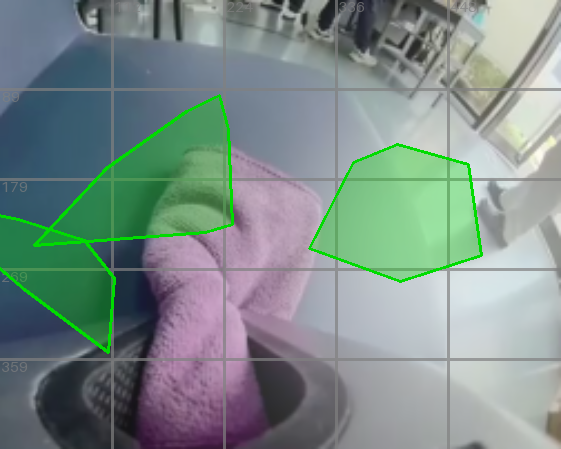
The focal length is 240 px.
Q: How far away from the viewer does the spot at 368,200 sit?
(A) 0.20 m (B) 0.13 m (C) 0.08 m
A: (A)
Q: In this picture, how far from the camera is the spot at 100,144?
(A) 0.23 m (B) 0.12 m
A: (B)
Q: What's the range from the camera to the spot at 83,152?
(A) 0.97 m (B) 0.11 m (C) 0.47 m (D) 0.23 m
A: (B)
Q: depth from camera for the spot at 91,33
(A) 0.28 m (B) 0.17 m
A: (B)
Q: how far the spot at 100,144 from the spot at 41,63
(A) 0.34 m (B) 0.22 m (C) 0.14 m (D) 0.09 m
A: (C)
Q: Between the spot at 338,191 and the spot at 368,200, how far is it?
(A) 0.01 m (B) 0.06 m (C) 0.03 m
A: (C)
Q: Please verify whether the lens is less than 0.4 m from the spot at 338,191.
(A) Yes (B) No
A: (A)
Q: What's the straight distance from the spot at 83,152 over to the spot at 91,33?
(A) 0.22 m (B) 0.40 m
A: (A)
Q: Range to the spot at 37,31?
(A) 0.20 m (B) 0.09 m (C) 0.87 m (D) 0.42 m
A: (B)
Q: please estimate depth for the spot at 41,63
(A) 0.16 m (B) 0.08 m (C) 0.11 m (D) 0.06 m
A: (C)
